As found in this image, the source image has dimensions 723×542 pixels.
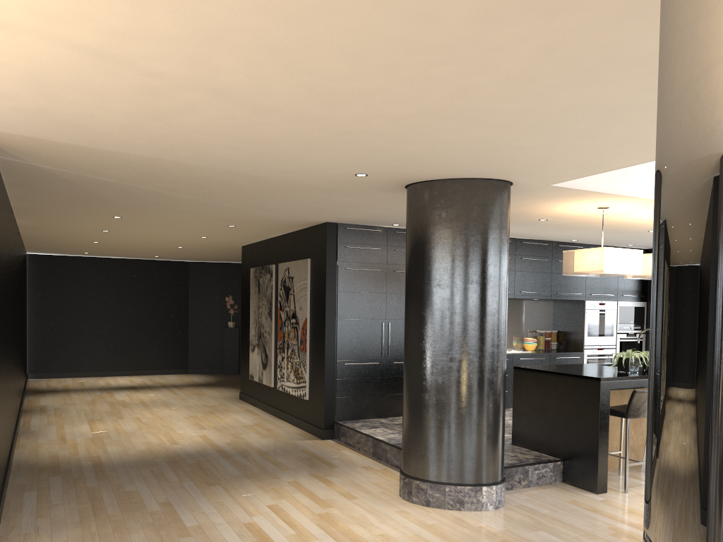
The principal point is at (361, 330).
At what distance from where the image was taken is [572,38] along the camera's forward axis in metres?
2.45

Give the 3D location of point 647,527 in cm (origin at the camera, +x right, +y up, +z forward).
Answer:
(23, -16, 49)

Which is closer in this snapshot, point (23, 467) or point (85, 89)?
point (85, 89)

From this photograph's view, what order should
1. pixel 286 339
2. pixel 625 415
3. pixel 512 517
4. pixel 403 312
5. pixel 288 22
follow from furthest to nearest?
pixel 286 339
pixel 403 312
pixel 625 415
pixel 512 517
pixel 288 22

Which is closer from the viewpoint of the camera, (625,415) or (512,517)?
(512,517)

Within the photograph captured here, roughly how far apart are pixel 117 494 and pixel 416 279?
3216 mm

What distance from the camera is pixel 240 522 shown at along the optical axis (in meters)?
4.80

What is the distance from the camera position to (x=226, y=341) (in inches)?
592

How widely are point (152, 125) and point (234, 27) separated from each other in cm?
152

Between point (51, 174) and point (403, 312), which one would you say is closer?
point (51, 174)

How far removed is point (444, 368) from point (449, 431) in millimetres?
523

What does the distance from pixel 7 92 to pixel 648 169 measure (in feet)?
17.2

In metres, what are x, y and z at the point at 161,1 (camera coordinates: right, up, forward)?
(-0.71, 1.16, 2.20)

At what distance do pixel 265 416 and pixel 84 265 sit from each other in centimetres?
712

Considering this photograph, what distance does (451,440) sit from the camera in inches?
203

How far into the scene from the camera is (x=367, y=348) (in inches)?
317

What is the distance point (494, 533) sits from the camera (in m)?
4.66

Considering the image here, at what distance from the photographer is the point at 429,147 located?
162 inches

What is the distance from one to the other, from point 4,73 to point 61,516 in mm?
3357

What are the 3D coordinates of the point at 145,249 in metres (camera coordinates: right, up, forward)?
(-4.17, 1.57, 12.06)

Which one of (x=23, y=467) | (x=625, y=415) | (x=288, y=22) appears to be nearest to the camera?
(x=288, y=22)

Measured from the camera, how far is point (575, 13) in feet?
7.36

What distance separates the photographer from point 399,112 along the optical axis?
3402mm
